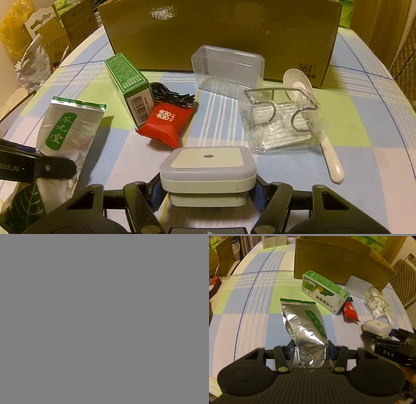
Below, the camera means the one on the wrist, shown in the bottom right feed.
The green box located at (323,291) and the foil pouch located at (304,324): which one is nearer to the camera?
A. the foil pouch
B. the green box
A
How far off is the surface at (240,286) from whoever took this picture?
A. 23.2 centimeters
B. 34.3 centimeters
A
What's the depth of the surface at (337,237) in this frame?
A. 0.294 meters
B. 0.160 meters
A
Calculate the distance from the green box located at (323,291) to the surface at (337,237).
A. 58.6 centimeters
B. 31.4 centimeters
B
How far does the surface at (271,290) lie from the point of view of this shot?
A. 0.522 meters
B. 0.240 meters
B
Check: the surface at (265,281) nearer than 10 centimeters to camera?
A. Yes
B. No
B
